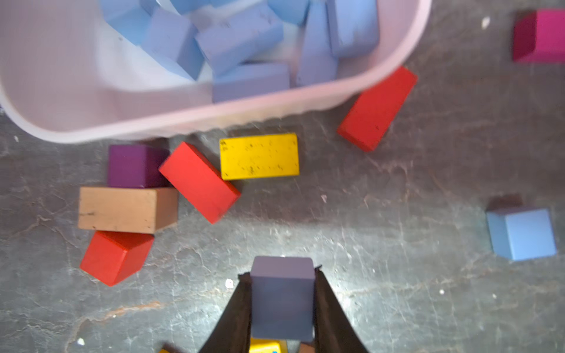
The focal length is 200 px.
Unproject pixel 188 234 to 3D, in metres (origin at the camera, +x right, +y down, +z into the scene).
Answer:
(-0.077, 0.049, 0.169)

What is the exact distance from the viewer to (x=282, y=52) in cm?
16.4

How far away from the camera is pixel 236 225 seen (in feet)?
0.55

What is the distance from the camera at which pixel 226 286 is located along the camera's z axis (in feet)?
0.55

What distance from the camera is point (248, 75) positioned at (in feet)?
0.50

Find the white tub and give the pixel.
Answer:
(214,116)

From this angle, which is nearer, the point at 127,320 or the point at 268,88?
the point at 268,88

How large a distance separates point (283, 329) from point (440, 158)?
0.16m

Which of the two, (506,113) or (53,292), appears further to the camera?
(53,292)

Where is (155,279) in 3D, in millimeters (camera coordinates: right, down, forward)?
(-106, 85, 170)

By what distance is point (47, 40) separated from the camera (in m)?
0.14

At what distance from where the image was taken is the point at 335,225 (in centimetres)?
16.1

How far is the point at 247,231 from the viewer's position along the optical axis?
16.6 centimetres

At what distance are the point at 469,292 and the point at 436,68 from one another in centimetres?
16.6

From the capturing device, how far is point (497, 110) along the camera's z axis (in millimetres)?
154

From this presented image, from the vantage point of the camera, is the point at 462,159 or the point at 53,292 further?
the point at 53,292

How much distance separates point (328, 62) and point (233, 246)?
154mm

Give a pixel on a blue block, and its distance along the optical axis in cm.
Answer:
(282, 305), 8.5 cm

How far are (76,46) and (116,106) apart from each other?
48 mm
